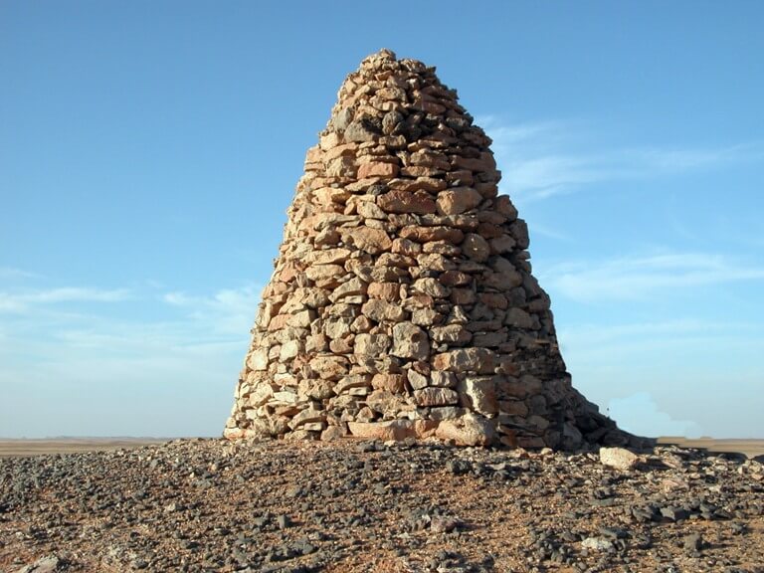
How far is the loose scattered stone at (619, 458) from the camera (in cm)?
836.7
